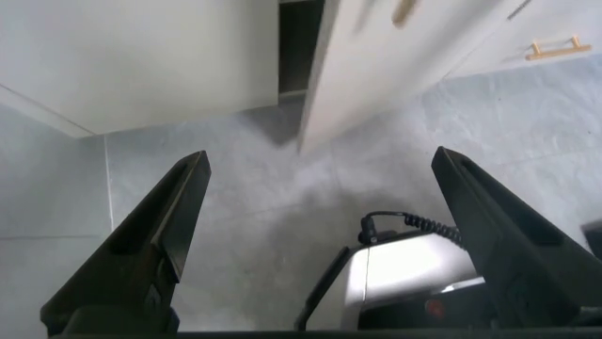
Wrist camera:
Operator: Camera-to-spot at pixel (153, 275) range?
Robot: 8.6 centimetres
Operator: Is the distance from the camera to the spot at pixel (521, 317) greater than the distance to the spot at pixel (266, 135)?
Robot: no
Operator: Let me know the depth of the spot at pixel (302, 169).
Robot: 75.0 centimetres
Operator: What depth would a depth sensor at the camera report for the grey floor at (235, 217)?
Robot: 72.7 centimetres
Operator: Are the camera and the spot at pixel (267, 269) separated by more than 50 centimetres?
Robot: yes
